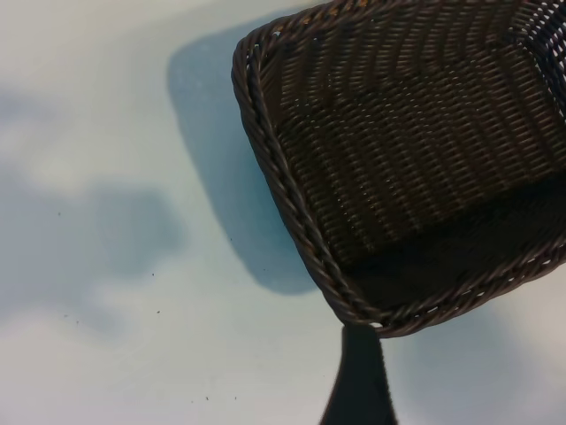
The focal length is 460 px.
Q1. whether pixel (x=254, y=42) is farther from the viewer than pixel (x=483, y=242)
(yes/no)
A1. no

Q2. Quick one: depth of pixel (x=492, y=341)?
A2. roughly 15.1 inches

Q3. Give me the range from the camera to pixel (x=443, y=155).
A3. roughly 15.7 inches

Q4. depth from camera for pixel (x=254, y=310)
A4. roughly 13.8 inches

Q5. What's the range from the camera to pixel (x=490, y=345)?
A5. roughly 15.1 inches

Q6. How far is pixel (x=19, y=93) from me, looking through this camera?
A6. roughly 13.9 inches

